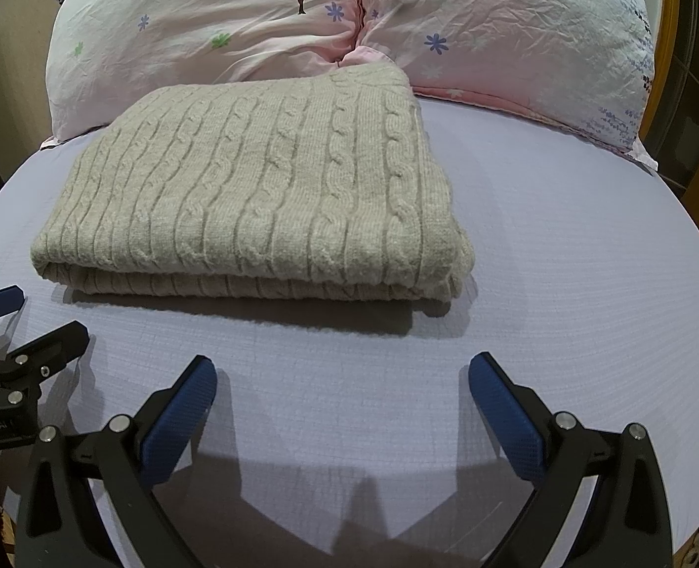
How much distance lies between the surface at (478, 222) and the surface at (157, 152), point to point? (Unit: centimetres) Format: JSON
Answer:
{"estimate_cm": 18.4}
distance camera the sheet @ (567, 248)
(Unit: centimetres) Format: JSON
Answer:
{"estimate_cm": 15.9}
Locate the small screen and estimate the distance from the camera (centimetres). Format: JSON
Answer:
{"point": null, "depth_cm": null}
How far does the surface at (571, 89) lie from the point of view of this shot? (Unit: centimetres) Format: JSON
Answer:
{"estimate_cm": 23.0}
